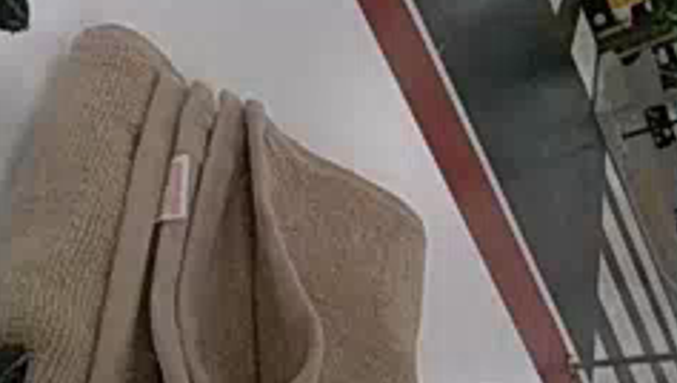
Q: Can you tell if the towel @ (355, 278) is more than 0.7 meters away from the camera?
a. No
b. Yes
A: a. No
Q: Tell me how far it is between pixel (667, 290) and pixel (115, 290).
a. 7.4 meters
b. 4.5 meters
A: a. 7.4 meters
Q: does pixel (4, 38) sit further than 0.34 meters away from the lens
a. No
b. Yes
A: a. No
